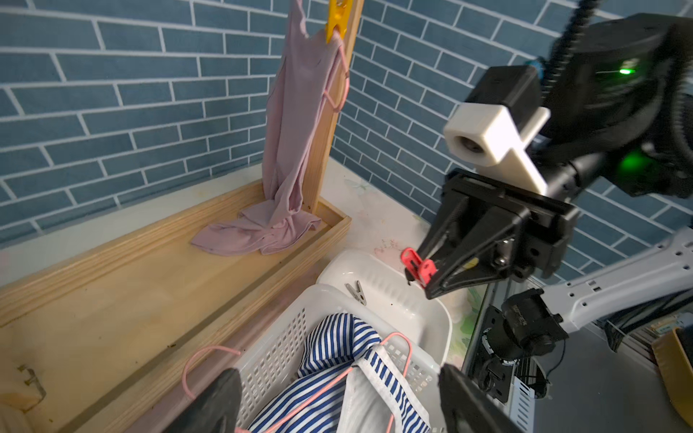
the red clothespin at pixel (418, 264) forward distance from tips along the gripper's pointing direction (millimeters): 98
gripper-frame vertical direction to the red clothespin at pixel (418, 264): down
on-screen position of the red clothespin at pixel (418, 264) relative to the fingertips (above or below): above
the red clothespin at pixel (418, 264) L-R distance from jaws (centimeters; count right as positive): 6.3
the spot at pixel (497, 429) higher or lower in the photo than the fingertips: lower
